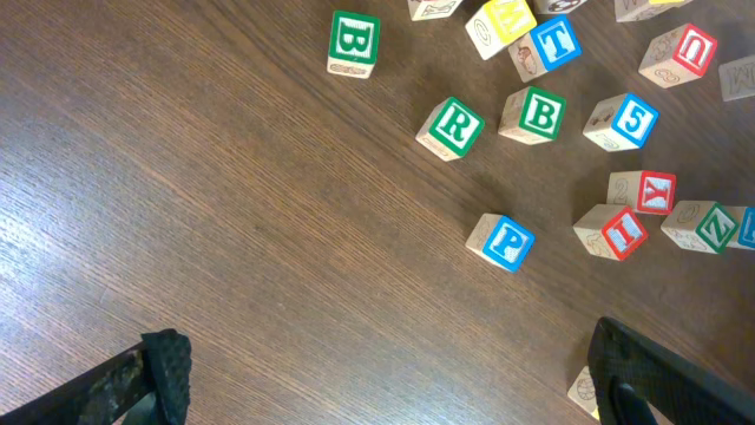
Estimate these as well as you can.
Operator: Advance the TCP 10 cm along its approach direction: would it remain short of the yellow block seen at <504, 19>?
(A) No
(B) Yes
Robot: B
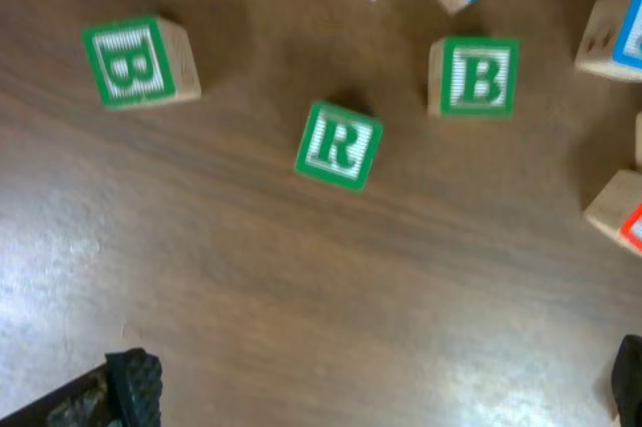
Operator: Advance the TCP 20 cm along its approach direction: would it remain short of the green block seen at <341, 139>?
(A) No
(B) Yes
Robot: A
